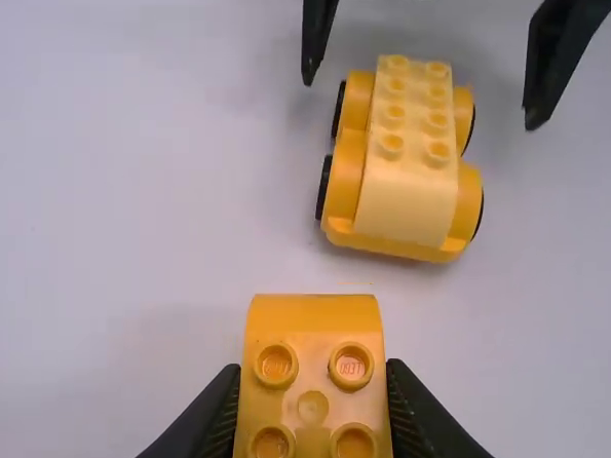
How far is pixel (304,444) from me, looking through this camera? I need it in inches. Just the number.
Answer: 3.1
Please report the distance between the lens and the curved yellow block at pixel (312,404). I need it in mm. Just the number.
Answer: 82
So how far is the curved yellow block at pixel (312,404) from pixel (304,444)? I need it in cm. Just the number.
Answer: 0.8
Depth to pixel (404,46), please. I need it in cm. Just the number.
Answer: 24.7
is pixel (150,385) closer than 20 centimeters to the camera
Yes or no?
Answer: yes
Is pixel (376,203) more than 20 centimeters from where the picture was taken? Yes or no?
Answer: no
